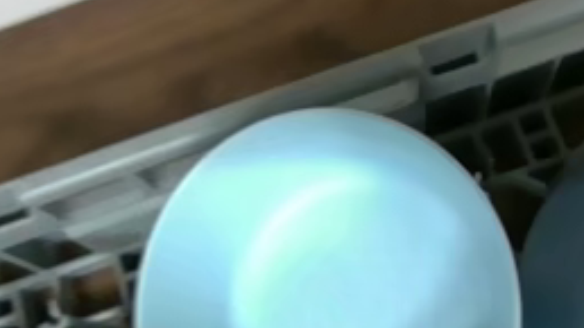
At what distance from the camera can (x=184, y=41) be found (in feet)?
1.328

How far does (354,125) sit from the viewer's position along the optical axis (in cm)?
22.7

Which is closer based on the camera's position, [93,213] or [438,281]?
[438,281]

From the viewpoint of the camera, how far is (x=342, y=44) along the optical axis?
0.392m

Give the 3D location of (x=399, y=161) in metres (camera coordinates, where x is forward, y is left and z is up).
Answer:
(0.233, -0.035, 0.001)

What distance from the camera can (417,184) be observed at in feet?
0.778

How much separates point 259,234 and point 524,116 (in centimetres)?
16.0

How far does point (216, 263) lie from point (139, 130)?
0.508 ft

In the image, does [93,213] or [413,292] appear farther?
[93,213]

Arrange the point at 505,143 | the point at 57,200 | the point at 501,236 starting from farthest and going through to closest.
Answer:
1. the point at 505,143
2. the point at 57,200
3. the point at 501,236

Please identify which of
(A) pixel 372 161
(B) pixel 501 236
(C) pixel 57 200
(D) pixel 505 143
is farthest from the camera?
(D) pixel 505 143

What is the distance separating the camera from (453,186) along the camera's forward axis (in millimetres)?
217

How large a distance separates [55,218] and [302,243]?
10.7 cm

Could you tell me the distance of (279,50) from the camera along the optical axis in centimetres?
39.6

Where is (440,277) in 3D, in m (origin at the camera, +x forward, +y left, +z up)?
(0.242, -0.050, -0.038)

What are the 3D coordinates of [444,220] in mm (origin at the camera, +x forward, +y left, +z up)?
(234, -50, -18)

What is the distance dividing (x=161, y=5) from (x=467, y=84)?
0.613ft

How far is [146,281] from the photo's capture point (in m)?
0.237

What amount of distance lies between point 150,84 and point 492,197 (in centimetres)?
18.8

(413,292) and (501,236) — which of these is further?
(413,292)

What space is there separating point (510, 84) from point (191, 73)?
0.168 metres

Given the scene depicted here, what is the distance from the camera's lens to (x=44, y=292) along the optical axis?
36.2cm

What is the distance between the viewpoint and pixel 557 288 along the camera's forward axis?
22.0 cm
